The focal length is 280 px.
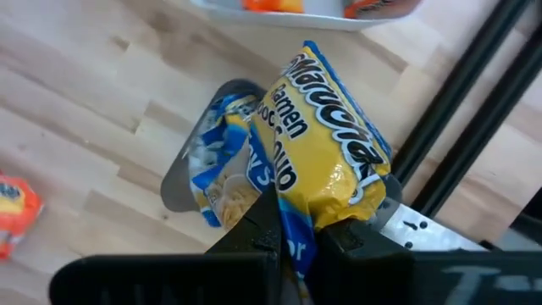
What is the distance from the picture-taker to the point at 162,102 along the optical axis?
0.31m

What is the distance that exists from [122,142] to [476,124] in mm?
402

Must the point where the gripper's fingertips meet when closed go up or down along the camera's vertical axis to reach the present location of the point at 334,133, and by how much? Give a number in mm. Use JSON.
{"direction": "up", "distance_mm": 24}

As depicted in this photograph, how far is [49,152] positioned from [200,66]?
207 millimetres

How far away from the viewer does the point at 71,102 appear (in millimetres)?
314

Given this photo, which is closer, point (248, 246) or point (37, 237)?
point (248, 246)

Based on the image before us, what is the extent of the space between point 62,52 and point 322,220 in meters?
0.36

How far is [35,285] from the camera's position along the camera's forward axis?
0.36 meters

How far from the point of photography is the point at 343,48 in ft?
0.99

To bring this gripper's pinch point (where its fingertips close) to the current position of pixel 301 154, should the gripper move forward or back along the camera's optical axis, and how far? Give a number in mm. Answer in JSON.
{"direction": "back", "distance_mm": 24}

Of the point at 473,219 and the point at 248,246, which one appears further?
the point at 473,219

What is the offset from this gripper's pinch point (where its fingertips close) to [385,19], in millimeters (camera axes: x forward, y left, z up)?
(116, -84, 127)

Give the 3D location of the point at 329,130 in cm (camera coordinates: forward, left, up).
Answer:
(8.8, -1.9, 0.7)

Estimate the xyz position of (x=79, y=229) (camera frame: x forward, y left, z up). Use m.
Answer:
(0.343, 0.238, -0.096)

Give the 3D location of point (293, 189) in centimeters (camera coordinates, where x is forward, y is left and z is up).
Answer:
(8.0, -0.7, -1.1)

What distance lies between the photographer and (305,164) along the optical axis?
0.08 metres

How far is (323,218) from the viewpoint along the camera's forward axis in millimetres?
74

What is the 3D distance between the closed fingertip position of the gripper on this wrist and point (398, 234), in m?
0.25

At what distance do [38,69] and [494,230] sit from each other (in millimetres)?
567

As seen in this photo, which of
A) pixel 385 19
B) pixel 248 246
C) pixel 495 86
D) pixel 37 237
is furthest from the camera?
pixel 37 237

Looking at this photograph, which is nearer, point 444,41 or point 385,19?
point 385,19

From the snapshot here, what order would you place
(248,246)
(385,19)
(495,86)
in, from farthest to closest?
1. (495,86)
2. (385,19)
3. (248,246)

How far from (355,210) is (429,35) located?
30.5 cm

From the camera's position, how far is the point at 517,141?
310 mm

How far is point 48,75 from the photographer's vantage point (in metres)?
0.31

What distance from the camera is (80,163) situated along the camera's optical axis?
0.33 m

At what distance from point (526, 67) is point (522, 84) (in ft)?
0.06
